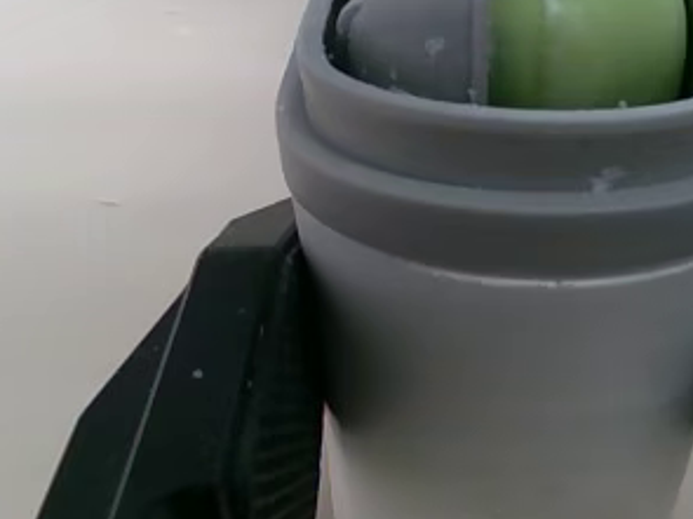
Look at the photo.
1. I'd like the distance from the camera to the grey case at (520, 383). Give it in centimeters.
7.4
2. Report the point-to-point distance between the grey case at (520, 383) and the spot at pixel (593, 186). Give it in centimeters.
1.8
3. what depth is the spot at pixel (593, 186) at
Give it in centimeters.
6.3
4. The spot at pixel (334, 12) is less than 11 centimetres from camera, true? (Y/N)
Y
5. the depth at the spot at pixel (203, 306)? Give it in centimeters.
7.6
